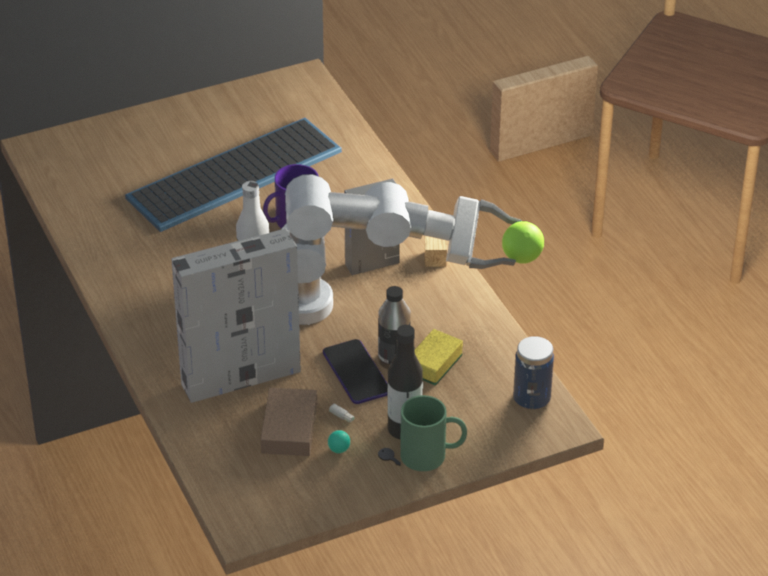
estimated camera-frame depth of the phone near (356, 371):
3.9 m
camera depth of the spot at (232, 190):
4.3 m
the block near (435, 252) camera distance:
4.1 m
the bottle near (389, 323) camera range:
3.9 m
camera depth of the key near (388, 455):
3.8 m
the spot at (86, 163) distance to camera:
4.4 m
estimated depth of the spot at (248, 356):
3.9 m
